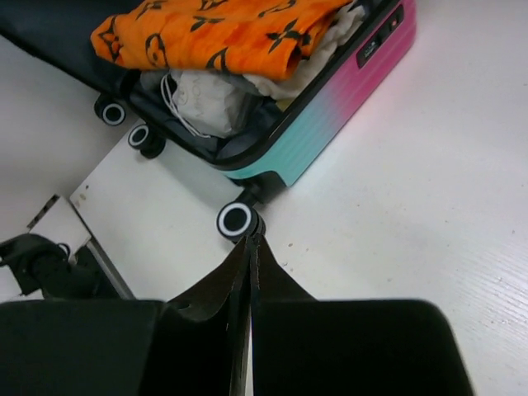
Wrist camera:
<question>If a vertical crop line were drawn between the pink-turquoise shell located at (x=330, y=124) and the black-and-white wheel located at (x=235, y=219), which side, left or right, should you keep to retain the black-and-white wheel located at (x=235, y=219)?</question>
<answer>left</answer>
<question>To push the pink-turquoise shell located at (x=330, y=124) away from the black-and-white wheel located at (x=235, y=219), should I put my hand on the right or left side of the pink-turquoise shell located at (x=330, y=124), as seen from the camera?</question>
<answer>left</answer>
